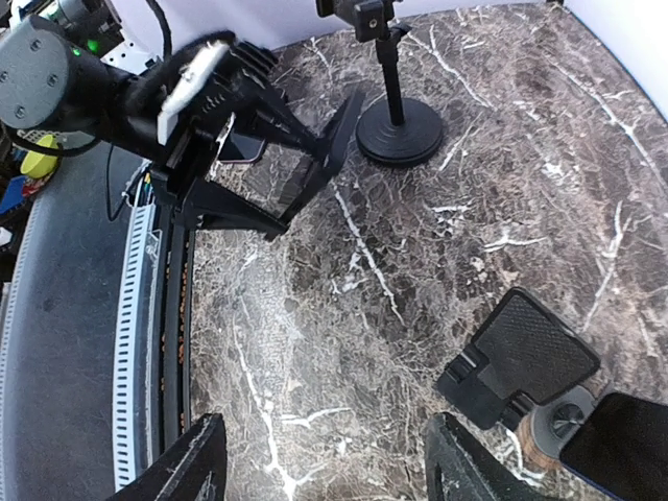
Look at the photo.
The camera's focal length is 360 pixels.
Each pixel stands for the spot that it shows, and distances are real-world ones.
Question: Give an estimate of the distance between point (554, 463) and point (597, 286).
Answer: 18.2 cm.

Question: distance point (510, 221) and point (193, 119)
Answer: 32.3 cm.

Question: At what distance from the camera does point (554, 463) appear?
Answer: 23.8 cm.

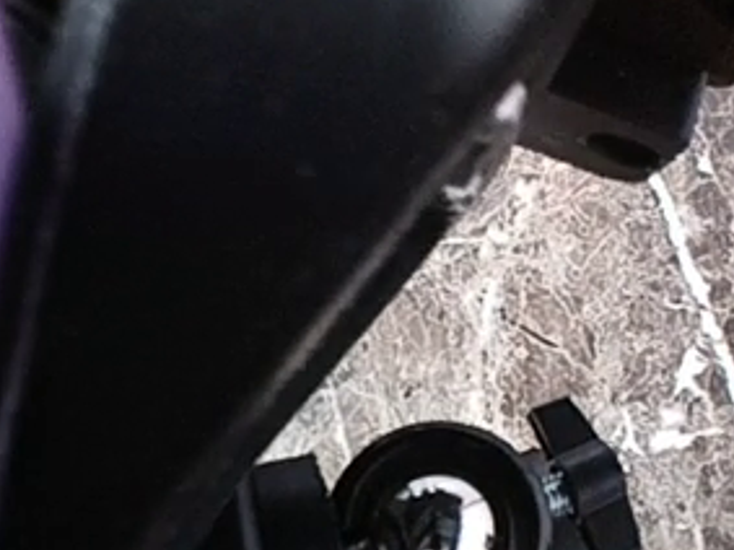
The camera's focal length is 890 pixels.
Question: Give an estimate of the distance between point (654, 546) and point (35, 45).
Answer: 29.1 cm.

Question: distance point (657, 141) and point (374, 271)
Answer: 5.2 cm.

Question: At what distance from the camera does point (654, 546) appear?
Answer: 28.6 cm.

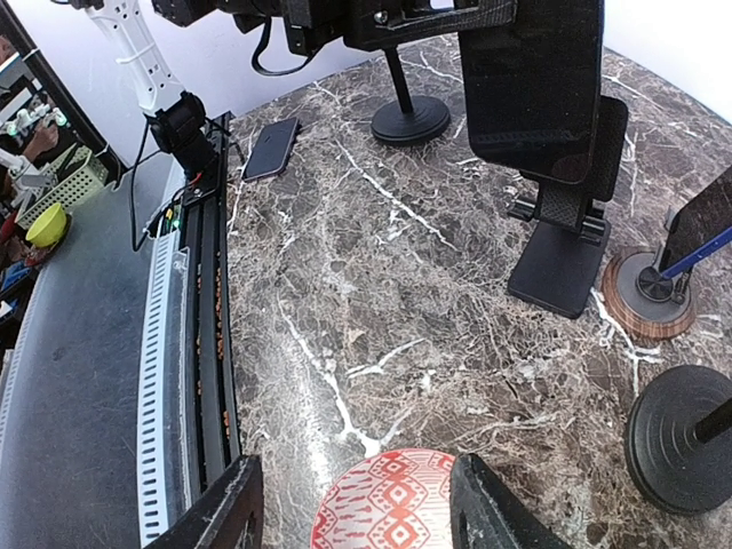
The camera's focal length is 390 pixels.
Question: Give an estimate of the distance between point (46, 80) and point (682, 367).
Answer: 104.7 cm.

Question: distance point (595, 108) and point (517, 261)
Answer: 20.1 cm.

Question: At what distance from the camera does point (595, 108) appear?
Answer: 15.0 cm.

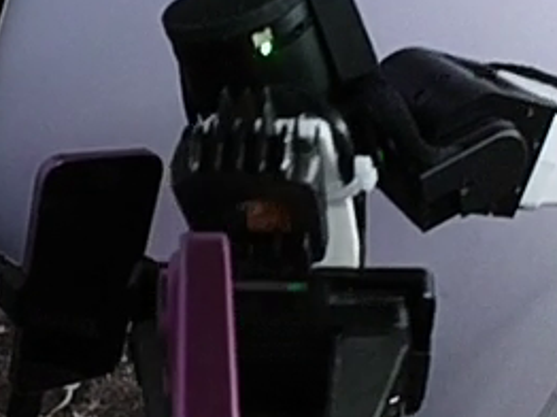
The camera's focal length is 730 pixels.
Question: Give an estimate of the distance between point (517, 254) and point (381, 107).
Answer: 51.1 cm.

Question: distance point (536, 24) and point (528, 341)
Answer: 33.6 cm.

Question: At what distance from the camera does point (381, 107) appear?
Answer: 28.9 cm.

